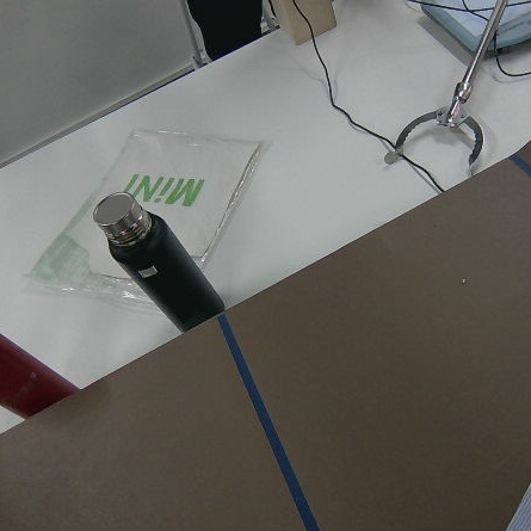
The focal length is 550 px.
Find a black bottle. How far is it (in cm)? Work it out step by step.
Position in the image: (144, 247)
Endpoints: (132, 277), (179, 242)
Apparent span = √((179 − 132)² + (277 − 242)²) = 59 px
Actual span ≈ 6.5 cm
Distance = focal length × actual span / apparent span = 550 × 6.5 / 59 = 60.6 cm
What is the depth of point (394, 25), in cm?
107.8
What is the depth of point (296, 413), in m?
0.551
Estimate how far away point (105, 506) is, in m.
0.542
